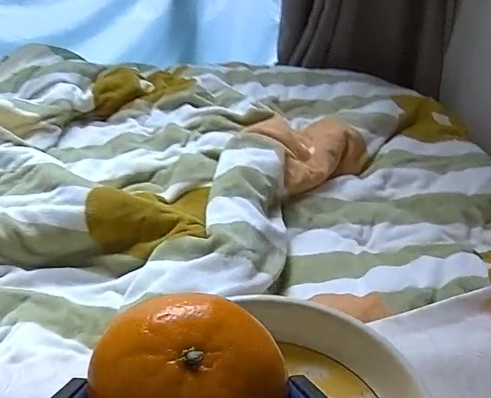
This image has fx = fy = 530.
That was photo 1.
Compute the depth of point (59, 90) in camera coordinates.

102.3 centimetres.

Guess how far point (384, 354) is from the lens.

32.1 centimetres.

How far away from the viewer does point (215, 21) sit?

145.4 centimetres.

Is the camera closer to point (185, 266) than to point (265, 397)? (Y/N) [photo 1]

N.

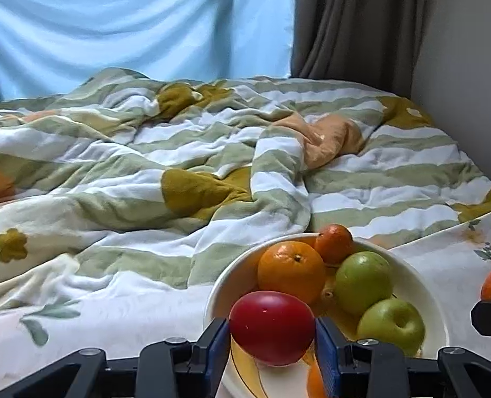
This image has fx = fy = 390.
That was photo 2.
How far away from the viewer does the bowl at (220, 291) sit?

30.9 centimetres.

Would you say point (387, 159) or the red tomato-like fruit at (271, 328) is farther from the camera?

Point (387, 159).

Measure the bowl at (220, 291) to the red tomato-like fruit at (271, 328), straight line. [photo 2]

18.0 centimetres.

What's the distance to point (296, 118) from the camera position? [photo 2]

95.4 centimetres.

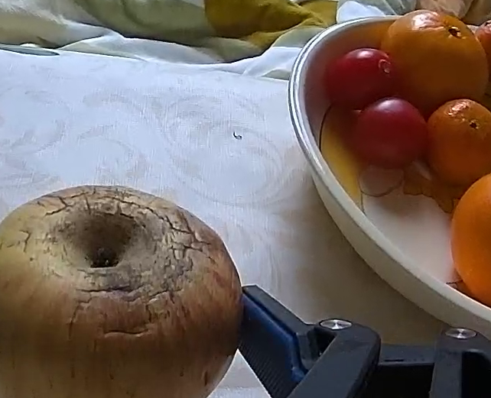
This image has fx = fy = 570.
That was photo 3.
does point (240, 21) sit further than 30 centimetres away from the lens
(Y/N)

Y.

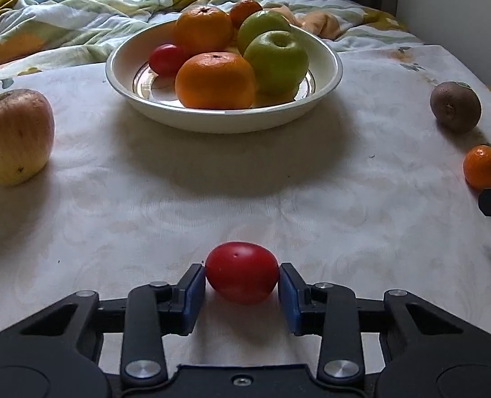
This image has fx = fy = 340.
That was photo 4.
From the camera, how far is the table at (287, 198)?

20.5 centimetres.

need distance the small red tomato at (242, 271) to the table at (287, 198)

7.8 centimetres.

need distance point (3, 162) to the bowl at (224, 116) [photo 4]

14.5 centimetres.

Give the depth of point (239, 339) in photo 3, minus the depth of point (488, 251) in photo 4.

-4.7 centimetres.

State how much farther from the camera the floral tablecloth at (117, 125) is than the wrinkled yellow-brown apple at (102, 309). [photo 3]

13.6 centimetres.

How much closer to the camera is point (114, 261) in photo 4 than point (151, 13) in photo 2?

110.6 centimetres.

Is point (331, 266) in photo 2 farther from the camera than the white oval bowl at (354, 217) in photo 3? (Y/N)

Y.

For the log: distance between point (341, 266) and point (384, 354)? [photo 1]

39.7 centimetres.

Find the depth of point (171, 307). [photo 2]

33.7 centimetres.

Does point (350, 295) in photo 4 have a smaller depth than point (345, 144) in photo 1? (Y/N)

Y.

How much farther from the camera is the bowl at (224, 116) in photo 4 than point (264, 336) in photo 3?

7.6 centimetres.

